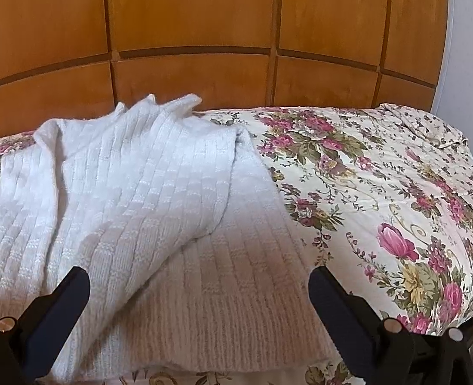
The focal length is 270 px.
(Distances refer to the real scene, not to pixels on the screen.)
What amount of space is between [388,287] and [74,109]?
696 mm

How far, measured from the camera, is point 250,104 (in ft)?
2.161

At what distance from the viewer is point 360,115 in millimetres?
632

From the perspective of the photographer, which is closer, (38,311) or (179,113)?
(38,311)

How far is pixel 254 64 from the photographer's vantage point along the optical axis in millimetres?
594

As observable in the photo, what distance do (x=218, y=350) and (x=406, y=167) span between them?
496 millimetres

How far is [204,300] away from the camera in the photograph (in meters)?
0.204

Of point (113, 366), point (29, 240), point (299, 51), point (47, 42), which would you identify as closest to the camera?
point (113, 366)

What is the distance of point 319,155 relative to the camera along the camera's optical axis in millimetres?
444

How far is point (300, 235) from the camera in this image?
0.922ft

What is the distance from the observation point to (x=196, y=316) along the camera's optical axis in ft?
0.616

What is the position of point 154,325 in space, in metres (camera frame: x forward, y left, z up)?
(0.165, 0.056, -0.095)

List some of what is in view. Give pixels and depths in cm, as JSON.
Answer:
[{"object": "garment", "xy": [120, 218], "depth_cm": 23.1}, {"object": "bedspread", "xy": [413, 209], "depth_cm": 34.5}]

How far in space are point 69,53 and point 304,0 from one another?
22.64 inches

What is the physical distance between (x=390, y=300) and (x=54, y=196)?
1.271 ft

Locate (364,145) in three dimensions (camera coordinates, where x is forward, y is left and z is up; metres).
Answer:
(0.505, -0.273, 0.098)

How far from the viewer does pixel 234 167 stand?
0.352 metres

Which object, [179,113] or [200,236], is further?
[179,113]
